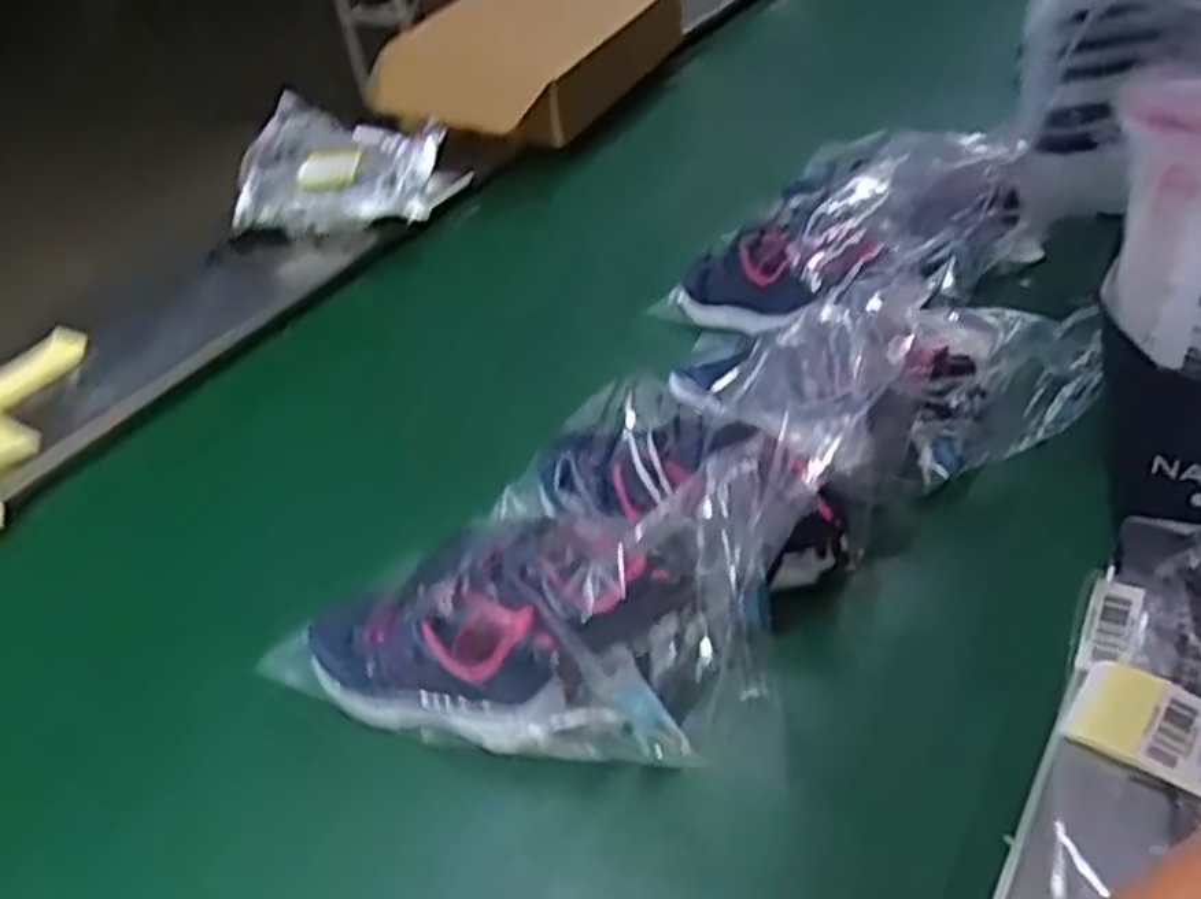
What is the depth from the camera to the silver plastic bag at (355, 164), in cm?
113.9
